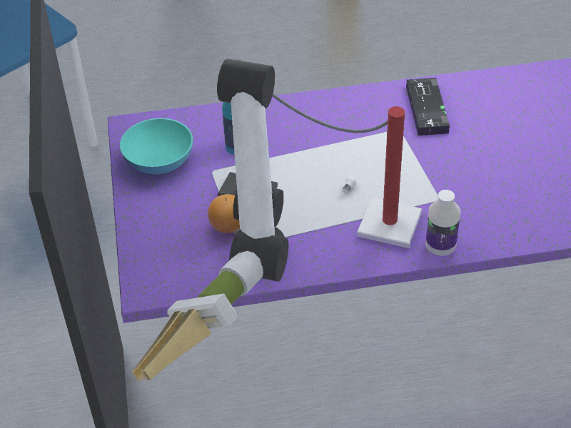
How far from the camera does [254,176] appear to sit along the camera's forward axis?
1626mm

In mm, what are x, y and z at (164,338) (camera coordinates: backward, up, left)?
(-1492, -177, 172)

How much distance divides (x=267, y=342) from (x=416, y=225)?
0.967 metres

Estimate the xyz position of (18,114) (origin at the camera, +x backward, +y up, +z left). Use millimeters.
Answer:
(-3592, 340, 913)

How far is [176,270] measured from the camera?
1.972m

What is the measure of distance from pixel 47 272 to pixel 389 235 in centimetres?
141.3

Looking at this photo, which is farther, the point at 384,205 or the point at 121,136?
the point at 121,136

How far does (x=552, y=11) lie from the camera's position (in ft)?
12.870

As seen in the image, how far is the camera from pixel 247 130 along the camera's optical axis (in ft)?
5.381

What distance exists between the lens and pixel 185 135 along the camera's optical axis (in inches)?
85.93

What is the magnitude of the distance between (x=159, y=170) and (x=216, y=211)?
189mm

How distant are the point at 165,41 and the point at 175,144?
5.724 ft

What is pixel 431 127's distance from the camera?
86.76 inches

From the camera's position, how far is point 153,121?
86.58 inches

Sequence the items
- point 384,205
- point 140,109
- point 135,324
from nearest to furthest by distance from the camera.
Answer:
point 384,205 → point 135,324 → point 140,109

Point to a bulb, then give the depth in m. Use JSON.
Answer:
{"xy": [349, 184], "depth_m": 2.093}

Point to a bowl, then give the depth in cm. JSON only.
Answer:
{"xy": [156, 145], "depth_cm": 220.9}

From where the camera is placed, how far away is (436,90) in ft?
7.502

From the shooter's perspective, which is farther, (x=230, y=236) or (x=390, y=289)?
(x=390, y=289)
